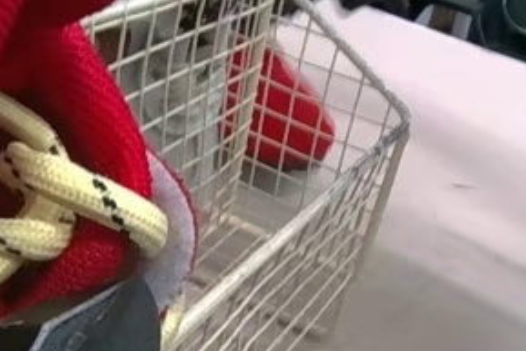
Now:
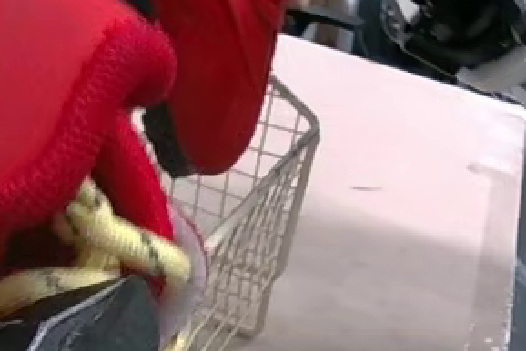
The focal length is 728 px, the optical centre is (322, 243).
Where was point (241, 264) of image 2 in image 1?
[314, 262]
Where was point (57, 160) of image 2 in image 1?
moved
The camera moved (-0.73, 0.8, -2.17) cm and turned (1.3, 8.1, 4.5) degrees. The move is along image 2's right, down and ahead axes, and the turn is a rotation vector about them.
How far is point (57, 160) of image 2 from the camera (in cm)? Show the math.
Same point in image 1: it moved, so can't triangulate
Depth by eye ≈ 8.5 cm
